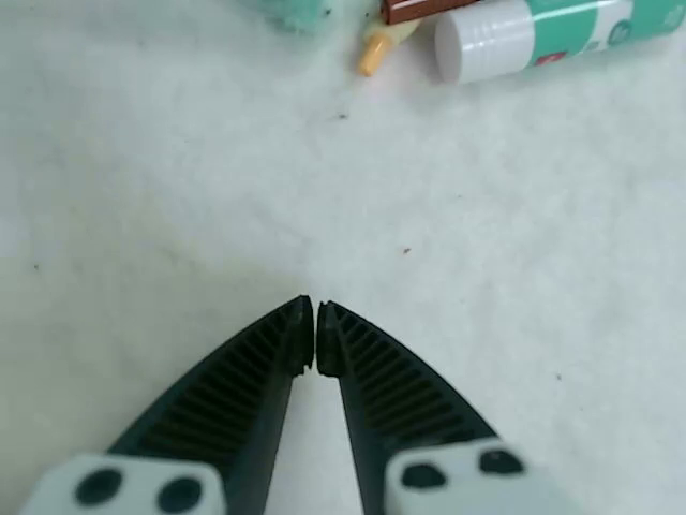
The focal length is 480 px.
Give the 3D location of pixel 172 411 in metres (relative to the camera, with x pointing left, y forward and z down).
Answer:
(0.035, 0.094, 0.030)

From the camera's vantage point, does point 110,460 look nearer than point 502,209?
Yes

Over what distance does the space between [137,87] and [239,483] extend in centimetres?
14.6

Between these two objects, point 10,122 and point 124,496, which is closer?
point 124,496

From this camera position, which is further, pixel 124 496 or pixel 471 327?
pixel 471 327

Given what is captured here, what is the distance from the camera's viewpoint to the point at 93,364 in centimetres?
16.2

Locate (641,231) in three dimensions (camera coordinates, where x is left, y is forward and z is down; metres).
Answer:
(-0.108, 0.182, -0.010)

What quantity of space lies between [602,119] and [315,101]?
0.363 feet

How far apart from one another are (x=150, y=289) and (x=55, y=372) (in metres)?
0.040

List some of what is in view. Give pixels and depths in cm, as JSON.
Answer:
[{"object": "green label", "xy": [540, 30], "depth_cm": 16.5}]

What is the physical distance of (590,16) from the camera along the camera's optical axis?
0.545 ft

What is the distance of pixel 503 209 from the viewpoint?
0.588 feet

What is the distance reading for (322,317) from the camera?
5.18 inches

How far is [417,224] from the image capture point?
176mm

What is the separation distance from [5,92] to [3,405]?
10.7cm

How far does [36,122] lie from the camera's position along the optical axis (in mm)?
169

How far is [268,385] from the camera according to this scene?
103 mm

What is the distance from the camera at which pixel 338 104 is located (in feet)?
0.586
